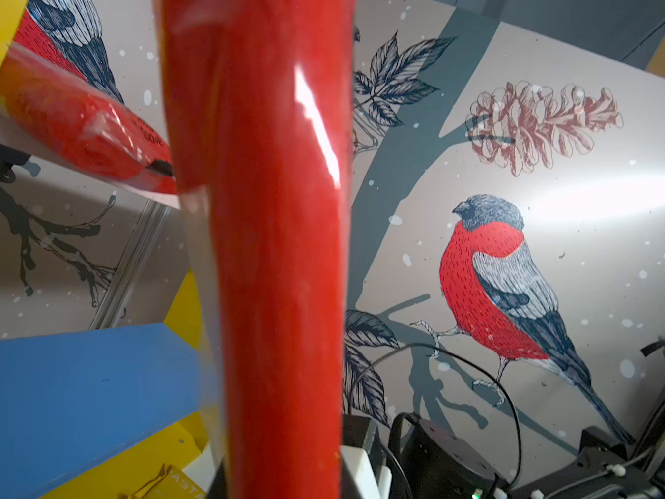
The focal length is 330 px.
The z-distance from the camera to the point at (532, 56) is 674 mm.
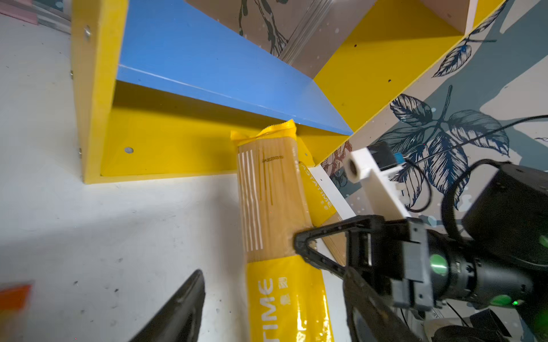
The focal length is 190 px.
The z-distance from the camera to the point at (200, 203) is 278 mm.
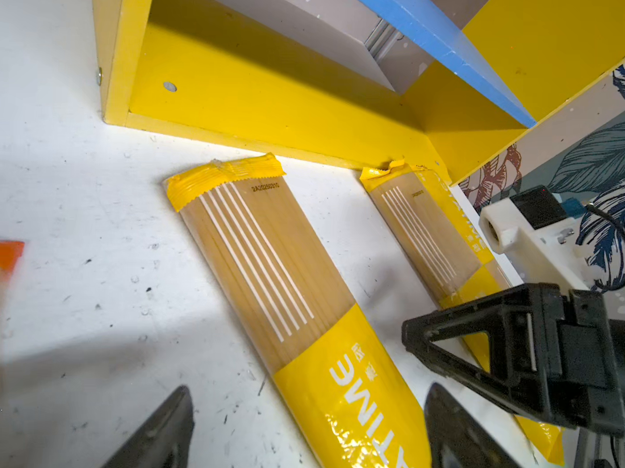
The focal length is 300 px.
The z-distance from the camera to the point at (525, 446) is 287 mm.
